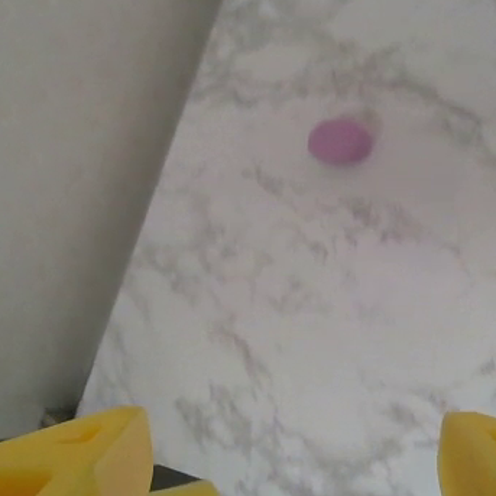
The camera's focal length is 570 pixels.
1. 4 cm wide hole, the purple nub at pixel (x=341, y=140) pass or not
no
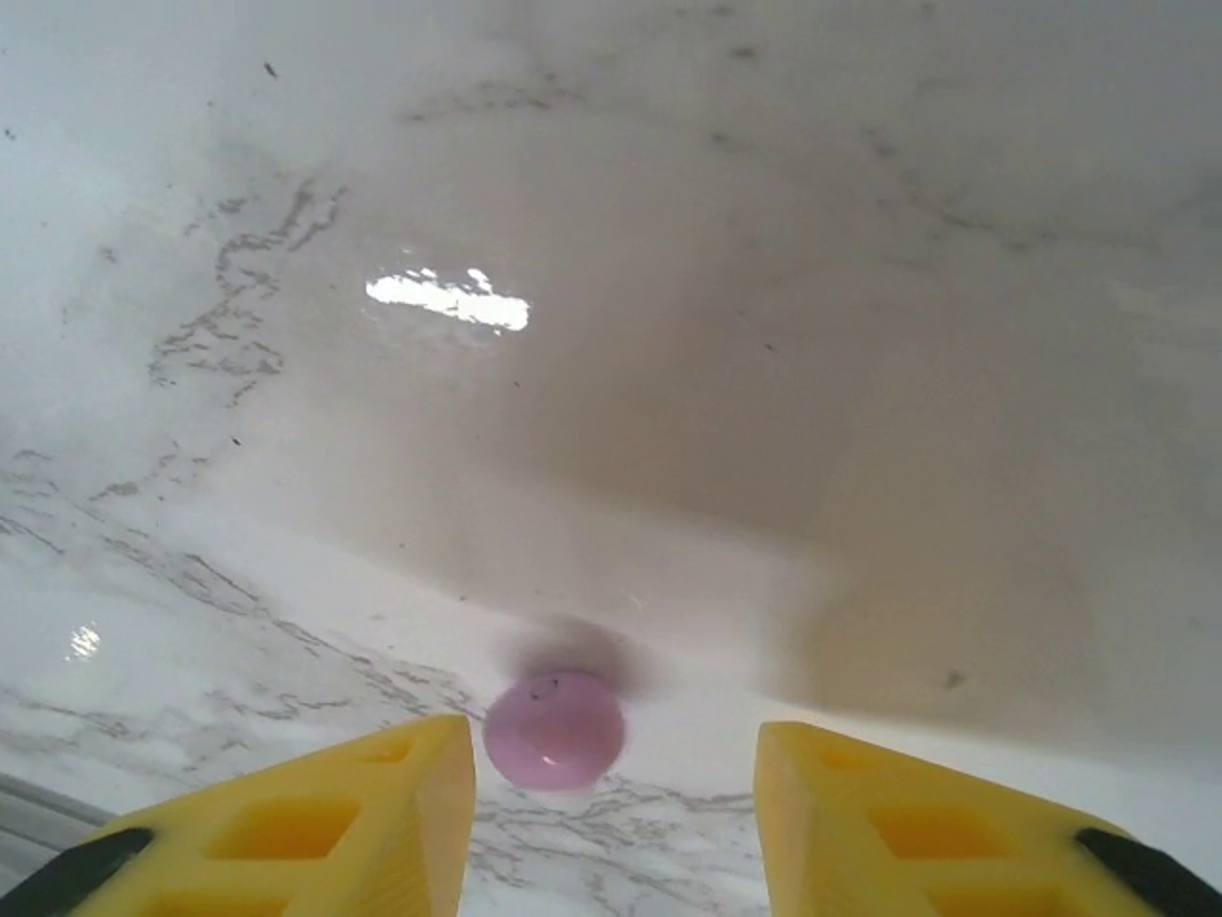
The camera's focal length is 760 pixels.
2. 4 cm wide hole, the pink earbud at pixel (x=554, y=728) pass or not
yes
